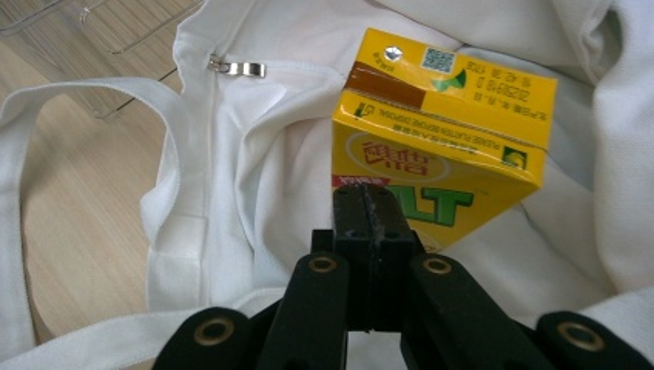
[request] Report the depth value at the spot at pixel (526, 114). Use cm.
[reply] about 10.1 cm
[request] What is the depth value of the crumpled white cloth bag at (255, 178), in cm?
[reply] about 17.9 cm
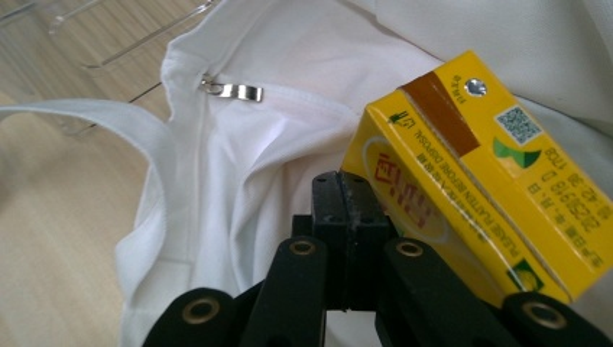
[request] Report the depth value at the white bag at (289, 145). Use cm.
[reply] about 14.4 cm
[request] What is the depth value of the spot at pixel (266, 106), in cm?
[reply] about 18.2 cm
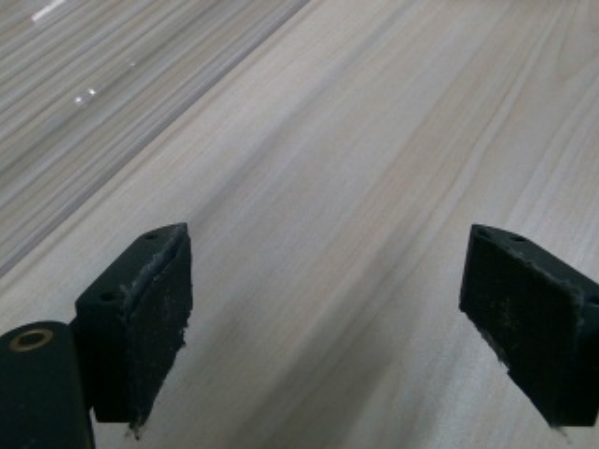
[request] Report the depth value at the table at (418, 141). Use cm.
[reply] about 16.1 cm
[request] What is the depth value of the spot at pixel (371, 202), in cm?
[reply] about 14.9 cm
